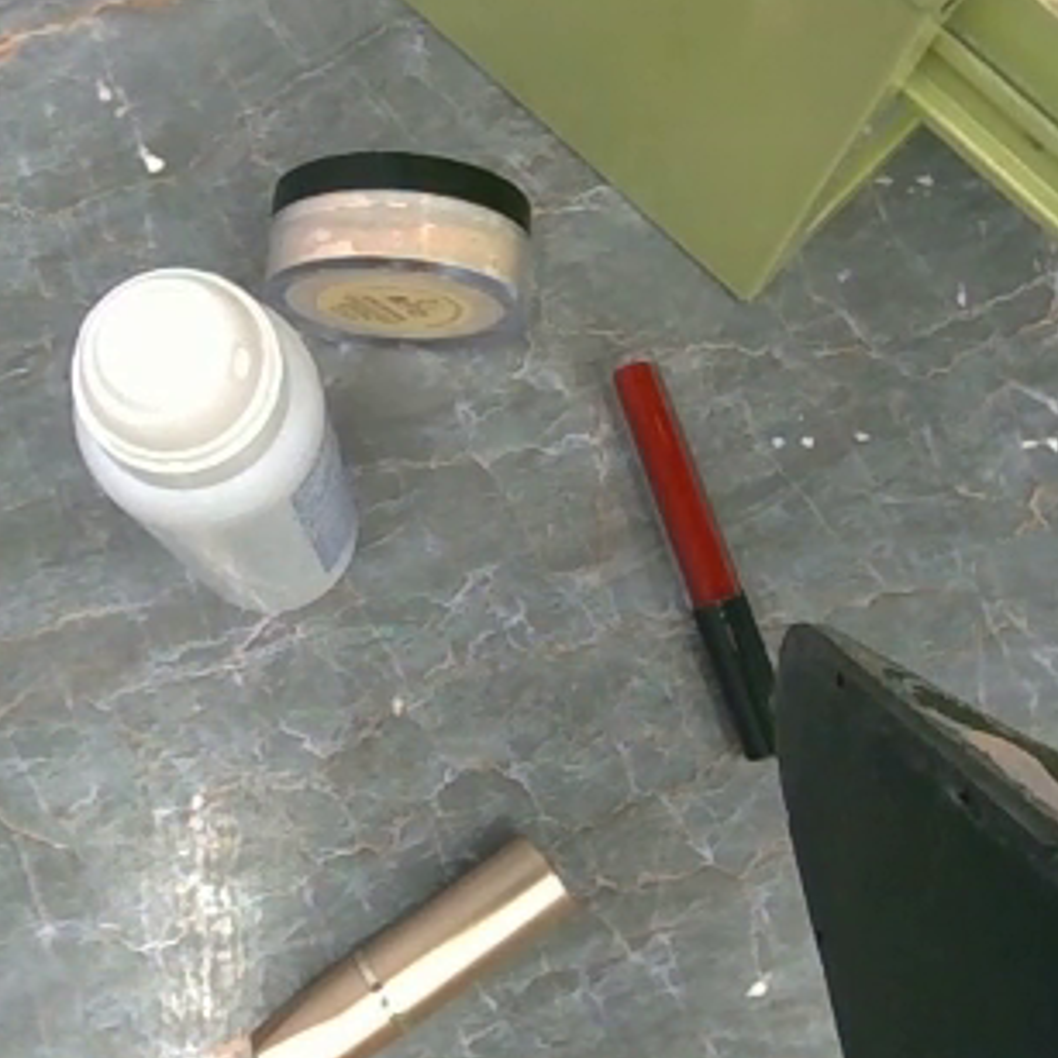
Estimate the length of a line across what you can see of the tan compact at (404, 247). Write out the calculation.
True size ≈ 5.9 cm
Endpoints: (268, 240), (530, 254)
Size in pixels = √((530 − 268)² + (254 − 240)²) = 262 px
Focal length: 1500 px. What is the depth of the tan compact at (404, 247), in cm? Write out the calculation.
Distance from the camera = focal length × true size ÷ size in pixels = 1500 × 5.9 ÷ 262 = 33.8 cm
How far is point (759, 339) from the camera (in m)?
0.380
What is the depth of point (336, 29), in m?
0.403
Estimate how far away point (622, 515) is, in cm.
37.2
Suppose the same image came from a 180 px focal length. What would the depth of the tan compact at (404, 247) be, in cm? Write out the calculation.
Distance from the camera = focal length × true size ÷ size in pixels = 180 × 5.9 ÷ 262 = 4.1 cm
